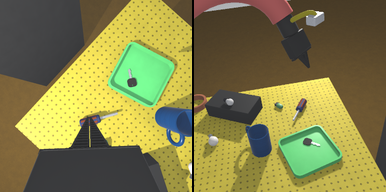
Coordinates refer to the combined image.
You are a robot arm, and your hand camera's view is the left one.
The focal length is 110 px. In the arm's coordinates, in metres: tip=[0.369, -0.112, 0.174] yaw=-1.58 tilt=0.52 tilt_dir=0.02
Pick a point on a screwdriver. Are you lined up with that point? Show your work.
Screwdriver: at (96, 118)
Going straight down, the gripper lands at: (89, 106)
Gap right in the picture ≈ 0.018 m
Gap up in the picture ≈ -0.032 m
Picture right, in the arm's axes = (cos(yaw), sin(yaw)) = (cos(-1.58), sin(-1.58)) = (-0.009, -1.000)
Picture up, in the arm's axes = (-sin(yaw), cos(yaw)) = (1.000, -0.009)
Move = gap right × picture right + gap up × picture up = 0.018 × (-0.009, -1.000) + (-0.032) × (1.000, -0.009) = (-0.032, -0.018) m
New position = tip + move = (0.369, -0.112) + (-0.032, -0.018) = (0.337, -0.130) m
Length of the move = √((-0.032)² + (-0.018)²) = 0.037 m
Lined up (within 0.02 m)? 0.037 ≥ 0.02, so no
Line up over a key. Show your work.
Key: at (131, 80)
Going straight down, the gripper lands at: (89, 106)
Gap right in the picture ≈ 0.130 m
Gap up in the picture ≈ 0.078 m
Picture right, in the arm's axes = (cos(yaw), sin(yaw)) = (cos(-1.58), sin(-1.58)) = (-0.009, -1.000)
Picture up, in the arm's axes = (-sin(yaw), cos(yaw)) = (1.000, -0.009)
Move = gap right × picture right + gap up × picture up = 0.130 × (-0.009, -1.000) + 0.078 × (1.000, -0.009) = (0.077, -0.131) m
New position = tip + move = (0.369, -0.112) + (0.077, -0.131) = (0.446, -0.243) m
Length of the move = √(0.077² + (-0.131)²) = 0.152 m
Already lined up (within 0.02 m)? 0.152 ≥ 0.02, so no
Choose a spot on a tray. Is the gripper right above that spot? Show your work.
Tray: at (145, 73)
Going straight down, the gripper lands at: (89, 106)
Gap right in the picture ≈ 0.174 m
Gap up in the picture ≈ 0.099 m
Picture right, in the arm's axes = (cos(yaw), sin(yaw)) = (cos(-1.58), sin(-1.58)) = (-0.009, -1.000)
Picture up, in the arm's axes = (-sin(yaw), cos(yaw)) = (1.000, -0.009)
Move = gap right × picture right + gap up × picture up = 0.174 × (-0.009, -1.000) + 0.099 × (1.000, -0.009) = (0.097, -0.175) m
New position = tip + move = (0.369, -0.112) + (0.097, -0.175) = (0.466, -0.287) m
Length of the move = √(0.097² + (-0.175)²) = 0.200 m
Lined up (within 0.02 m)? 0.200 ≥ 0.02, so no
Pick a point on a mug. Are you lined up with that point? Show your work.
Mug: at (184, 123)
Going straight down, the gripper lands at: (89, 106)
Gap right in the picture ≈ 0.262 m
Gap up in the picture ≈ -0.049 m
Picture right, in the arm's axes = (cos(yaw), sin(yaw)) = (cos(-1.58), sin(-1.58)) = (-0.009, -1.000)
Picture up, in the arm's axes = (-sin(yaw), cos(yaw)) = (1.000, -0.009)
Move = gap right × picture right + gap up × picture up = 0.262 × (-0.009, -1.000) + (-0.049) × (1.000, -0.009) = (-0.051, -0.262) m
New position = tip + move = (0.369, -0.112) + (-0.051, -0.262) = (0.318, -0.374) m
Length of the move = √((-0.051)² + (-0.262)²) = 0.267 m
Lined up (within 0.02 m)? 0.267 ≥ 0.02, so no
